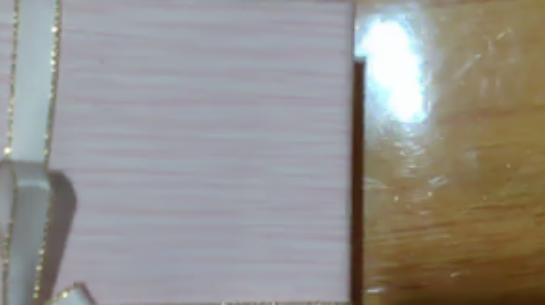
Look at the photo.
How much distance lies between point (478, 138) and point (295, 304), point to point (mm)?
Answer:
roughly 114 mm
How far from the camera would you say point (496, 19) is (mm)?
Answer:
roughly 257 mm
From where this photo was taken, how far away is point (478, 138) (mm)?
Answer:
roughly 257 mm
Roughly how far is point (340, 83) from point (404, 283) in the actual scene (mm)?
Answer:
roughly 110 mm
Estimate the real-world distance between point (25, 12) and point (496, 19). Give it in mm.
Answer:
roughly 154 mm
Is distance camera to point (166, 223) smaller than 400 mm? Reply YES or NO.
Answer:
YES
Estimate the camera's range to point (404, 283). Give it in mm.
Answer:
roughly 258 mm
